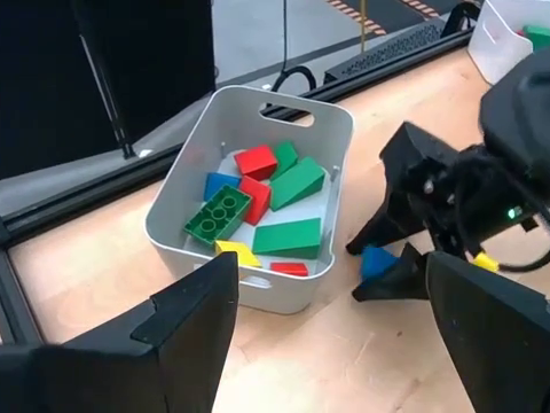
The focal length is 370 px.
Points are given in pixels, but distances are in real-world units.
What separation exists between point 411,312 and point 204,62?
1626 millimetres

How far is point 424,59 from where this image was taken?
1.884 feet

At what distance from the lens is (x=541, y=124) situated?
0.18 meters

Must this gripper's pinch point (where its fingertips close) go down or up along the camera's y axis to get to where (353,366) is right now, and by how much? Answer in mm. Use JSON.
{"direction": "down", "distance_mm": 108}

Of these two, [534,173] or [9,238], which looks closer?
[534,173]

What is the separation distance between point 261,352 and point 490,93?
24.3cm

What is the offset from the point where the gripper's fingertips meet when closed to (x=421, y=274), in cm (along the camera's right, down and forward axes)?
(9.1, 3.0, 15.8)

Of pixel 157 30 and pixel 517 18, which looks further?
pixel 157 30

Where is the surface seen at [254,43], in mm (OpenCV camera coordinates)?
(-116, -973, 2228)

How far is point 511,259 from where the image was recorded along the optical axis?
359 mm

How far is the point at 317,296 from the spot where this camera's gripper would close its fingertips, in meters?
0.23

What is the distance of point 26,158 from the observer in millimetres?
1449

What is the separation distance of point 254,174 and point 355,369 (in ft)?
0.69

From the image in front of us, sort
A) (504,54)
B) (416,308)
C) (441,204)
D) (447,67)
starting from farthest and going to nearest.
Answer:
1. (447,67)
2. (504,54)
3. (416,308)
4. (441,204)

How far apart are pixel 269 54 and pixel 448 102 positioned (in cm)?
182.8

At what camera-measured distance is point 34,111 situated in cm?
133.1

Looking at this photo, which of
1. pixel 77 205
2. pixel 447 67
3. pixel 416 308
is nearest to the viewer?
pixel 416 308

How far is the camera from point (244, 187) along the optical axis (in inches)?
14.76

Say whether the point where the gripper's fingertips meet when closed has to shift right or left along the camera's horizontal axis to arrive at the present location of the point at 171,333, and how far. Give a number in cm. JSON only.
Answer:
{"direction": "left", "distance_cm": 3.5}

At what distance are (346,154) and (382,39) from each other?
2.34 meters

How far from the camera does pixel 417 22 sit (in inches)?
100.00

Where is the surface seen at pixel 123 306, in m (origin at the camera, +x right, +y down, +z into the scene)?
(-0.126, 0.084, 0.315)

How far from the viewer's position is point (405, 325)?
31.3cm

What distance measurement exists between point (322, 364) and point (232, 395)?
7.3cm

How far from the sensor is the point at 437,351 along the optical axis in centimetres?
30.0

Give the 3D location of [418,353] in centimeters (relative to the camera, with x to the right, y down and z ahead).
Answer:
(11.9, 12.2, 29.9)

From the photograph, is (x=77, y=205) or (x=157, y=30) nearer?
(x=77, y=205)
